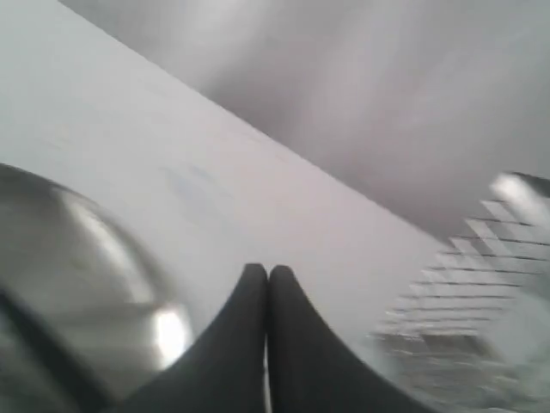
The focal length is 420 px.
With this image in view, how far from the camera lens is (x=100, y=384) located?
10.36 inches

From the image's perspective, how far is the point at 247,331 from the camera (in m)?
0.082

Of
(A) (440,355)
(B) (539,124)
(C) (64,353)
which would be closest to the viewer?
(C) (64,353)

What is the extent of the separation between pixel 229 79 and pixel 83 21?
0.223 metres

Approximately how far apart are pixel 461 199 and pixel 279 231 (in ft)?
1.137

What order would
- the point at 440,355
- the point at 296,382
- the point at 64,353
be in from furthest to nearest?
the point at 440,355 > the point at 64,353 > the point at 296,382

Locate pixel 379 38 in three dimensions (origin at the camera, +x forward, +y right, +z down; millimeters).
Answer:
(592, 146, -207)

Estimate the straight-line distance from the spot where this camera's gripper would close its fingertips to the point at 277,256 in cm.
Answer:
31.3

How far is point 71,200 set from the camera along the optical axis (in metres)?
0.364

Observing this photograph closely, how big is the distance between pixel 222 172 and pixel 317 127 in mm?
231

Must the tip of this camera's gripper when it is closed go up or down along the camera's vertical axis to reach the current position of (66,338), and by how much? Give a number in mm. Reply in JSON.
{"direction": "down", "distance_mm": 63}

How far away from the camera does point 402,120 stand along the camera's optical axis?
63.6cm

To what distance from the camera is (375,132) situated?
2.152 feet

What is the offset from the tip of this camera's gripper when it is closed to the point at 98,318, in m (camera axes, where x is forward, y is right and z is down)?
(0.175, -0.123, 0.057)

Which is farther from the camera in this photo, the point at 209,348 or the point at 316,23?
the point at 316,23

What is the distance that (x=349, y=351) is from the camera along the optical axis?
2.87 inches

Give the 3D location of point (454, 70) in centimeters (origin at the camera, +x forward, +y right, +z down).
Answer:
(58.7, 24.8, -16.1)

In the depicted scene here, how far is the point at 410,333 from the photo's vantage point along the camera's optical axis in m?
0.422

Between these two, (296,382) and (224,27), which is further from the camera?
(224,27)

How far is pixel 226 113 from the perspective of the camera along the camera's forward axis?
62.8 centimetres

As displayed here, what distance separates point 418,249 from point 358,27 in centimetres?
32.1

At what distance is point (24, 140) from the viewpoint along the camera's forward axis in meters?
0.387

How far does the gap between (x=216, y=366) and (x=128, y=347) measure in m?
0.248

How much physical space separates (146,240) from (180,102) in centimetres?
26.8

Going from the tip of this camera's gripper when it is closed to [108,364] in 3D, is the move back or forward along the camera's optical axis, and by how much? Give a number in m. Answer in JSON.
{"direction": "forward", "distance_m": 0.155}

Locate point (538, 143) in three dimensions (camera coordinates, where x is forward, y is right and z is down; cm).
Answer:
(59.7, 36.9, -6.2)
